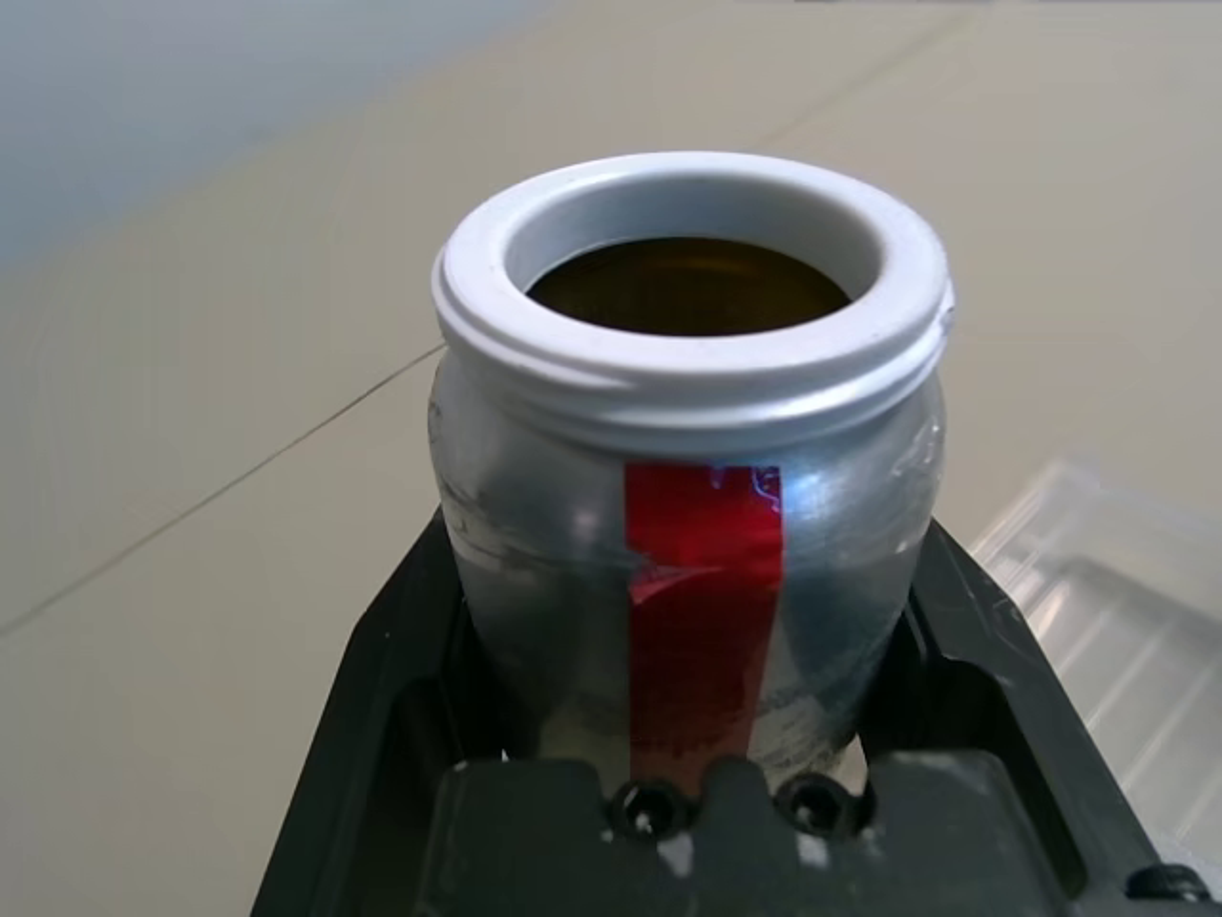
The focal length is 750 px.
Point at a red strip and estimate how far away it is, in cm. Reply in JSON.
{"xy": [701, 524], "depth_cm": 6.2}
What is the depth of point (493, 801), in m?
0.061
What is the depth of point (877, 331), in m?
0.061
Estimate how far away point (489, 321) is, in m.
0.063
